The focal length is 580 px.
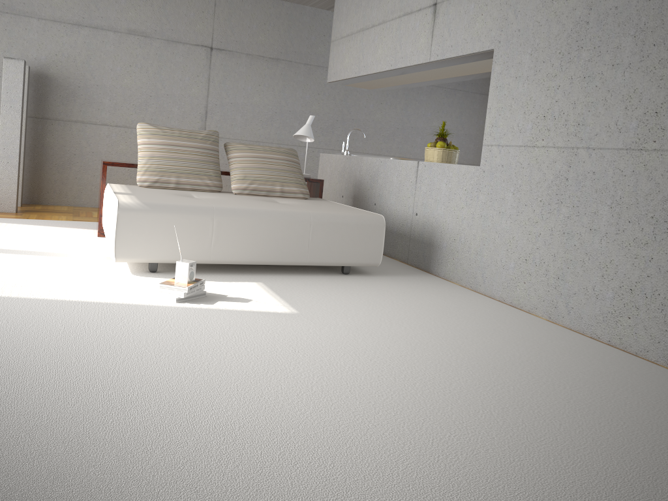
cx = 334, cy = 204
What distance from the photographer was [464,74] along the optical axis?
6.02 metres

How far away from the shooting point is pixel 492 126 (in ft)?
15.2

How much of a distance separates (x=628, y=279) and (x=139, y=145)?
4.22m

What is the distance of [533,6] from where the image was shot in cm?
427

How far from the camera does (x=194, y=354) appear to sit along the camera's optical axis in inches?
104

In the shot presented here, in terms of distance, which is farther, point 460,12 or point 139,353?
point 460,12

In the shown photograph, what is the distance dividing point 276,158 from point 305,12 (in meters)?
3.55

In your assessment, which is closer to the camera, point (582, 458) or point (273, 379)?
point (582, 458)

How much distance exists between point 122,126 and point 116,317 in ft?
16.8

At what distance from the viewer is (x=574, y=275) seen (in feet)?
12.4

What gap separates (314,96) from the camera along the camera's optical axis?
868 cm

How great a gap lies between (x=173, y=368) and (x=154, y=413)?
1.38 ft

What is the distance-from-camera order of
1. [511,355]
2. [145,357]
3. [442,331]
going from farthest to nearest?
[442,331] > [511,355] > [145,357]

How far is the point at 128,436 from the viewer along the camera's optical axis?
1855mm

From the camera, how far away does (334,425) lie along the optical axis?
2.08 meters

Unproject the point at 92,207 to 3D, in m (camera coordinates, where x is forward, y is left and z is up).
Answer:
(7.58, 3.17, -0.04)

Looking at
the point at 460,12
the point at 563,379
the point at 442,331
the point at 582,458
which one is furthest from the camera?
the point at 460,12

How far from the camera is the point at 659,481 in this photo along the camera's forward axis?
75.3 inches

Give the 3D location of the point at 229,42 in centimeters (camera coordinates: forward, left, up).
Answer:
(808, 146, 227)

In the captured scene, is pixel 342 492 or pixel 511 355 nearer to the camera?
pixel 342 492

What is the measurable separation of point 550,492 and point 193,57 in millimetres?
7267

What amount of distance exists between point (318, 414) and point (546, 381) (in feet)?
4.04

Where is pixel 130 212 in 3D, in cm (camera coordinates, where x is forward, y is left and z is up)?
(400, 141, -6)
